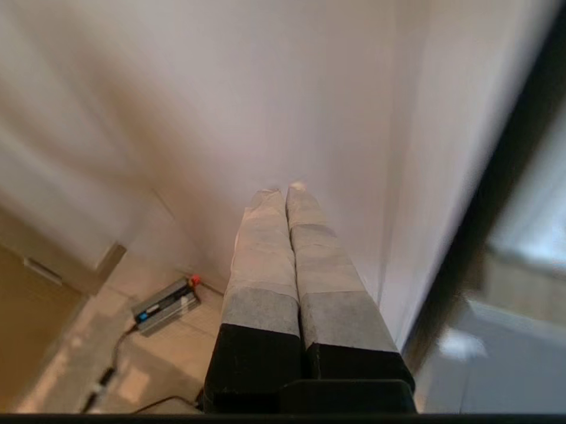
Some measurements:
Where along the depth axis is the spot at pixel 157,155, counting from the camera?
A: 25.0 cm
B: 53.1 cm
B
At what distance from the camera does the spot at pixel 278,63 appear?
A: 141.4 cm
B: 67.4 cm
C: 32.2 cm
C
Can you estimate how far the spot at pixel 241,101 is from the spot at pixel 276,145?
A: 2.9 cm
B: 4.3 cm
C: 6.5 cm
C
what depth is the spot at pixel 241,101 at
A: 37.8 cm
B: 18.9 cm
A
